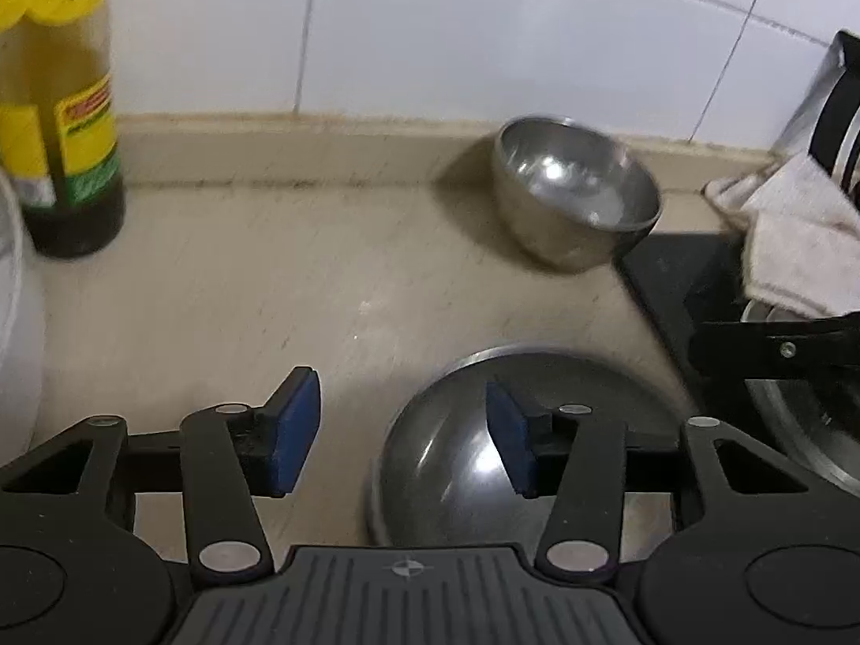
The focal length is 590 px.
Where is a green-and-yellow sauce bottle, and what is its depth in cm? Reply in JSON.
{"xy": [46, 29], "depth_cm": 20.1}
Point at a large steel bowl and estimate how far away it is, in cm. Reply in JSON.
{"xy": [473, 455], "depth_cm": 24.1}
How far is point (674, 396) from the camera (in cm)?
30.4
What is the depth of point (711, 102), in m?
0.431
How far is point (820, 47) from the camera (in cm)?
41.1
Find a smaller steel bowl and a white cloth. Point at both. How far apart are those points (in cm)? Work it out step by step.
Smaller steel bowl: at (575, 191), depth ≈ 37.7 cm
White cloth: at (804, 234), depth ≈ 41.0 cm
Offset across the image ≈ 22.1 cm
Depth offset = 41.0 − 37.7 = 3.3 cm
Distance = √(offset across the image² + depth offset²) = √(22.1² + 3.3²) = 22.3 cm
